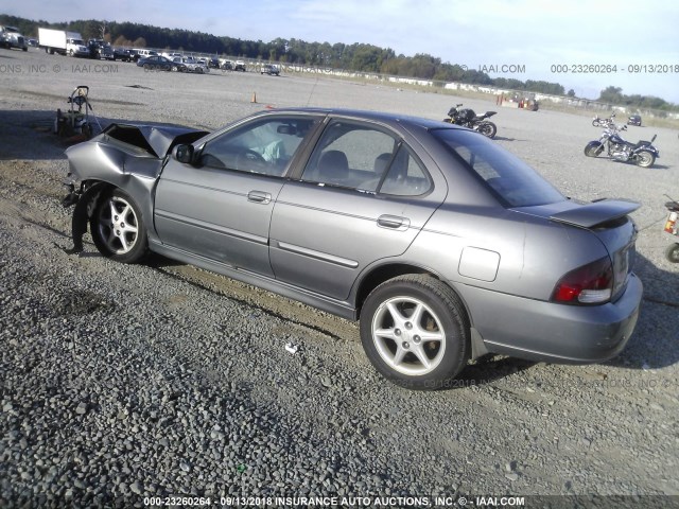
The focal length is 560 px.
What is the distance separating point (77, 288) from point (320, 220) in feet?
7.00

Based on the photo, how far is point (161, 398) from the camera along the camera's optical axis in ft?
10.3

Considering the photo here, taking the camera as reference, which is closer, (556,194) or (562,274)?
(562,274)

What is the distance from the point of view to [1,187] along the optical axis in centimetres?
722

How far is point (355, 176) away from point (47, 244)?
333cm

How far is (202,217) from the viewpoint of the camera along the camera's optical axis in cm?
439

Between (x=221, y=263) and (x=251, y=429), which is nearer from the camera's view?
(x=251, y=429)

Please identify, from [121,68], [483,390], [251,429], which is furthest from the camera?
[121,68]

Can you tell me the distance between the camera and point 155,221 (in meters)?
4.72

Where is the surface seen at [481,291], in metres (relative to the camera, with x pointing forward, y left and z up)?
(3.21, -0.81, -0.21)

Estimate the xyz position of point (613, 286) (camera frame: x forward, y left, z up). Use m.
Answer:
(3.23, -1.59, -0.19)

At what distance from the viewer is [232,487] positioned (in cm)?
253

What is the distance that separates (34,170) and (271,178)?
5.77 m

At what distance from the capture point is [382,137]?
3.88 meters

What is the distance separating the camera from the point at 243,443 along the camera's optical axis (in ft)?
9.27

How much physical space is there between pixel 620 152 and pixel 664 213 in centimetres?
942

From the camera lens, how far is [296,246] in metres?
3.89

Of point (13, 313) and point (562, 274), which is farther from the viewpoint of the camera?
point (13, 313)

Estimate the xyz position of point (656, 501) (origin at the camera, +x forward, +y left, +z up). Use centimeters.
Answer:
(269, -153, -119)

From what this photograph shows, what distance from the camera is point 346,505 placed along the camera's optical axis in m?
2.50

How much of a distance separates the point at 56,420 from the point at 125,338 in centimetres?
95

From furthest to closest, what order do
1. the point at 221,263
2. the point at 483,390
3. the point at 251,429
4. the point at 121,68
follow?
the point at 121,68 → the point at 221,263 → the point at 483,390 → the point at 251,429

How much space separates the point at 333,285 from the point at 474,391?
115 centimetres
